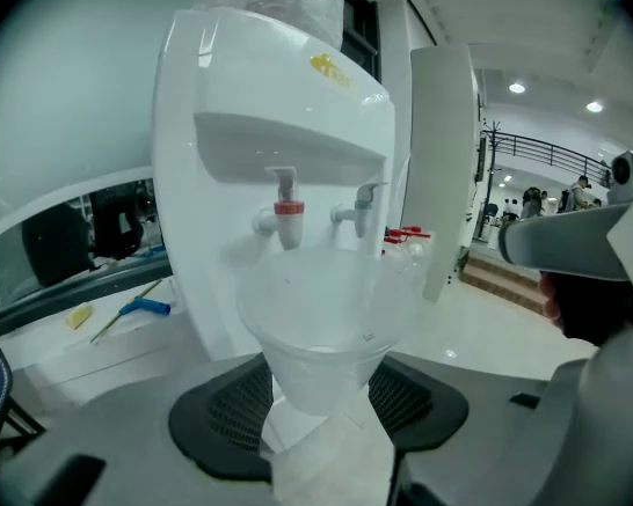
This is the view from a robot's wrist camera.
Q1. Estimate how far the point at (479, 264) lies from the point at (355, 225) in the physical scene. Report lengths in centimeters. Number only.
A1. 198.4

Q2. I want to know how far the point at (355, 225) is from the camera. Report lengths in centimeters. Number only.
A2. 22.1

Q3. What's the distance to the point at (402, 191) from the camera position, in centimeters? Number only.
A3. 113.4

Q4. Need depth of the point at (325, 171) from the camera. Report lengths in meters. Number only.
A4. 0.201

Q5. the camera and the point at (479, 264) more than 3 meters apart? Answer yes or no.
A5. no

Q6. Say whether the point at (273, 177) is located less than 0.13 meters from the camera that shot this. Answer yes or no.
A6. no

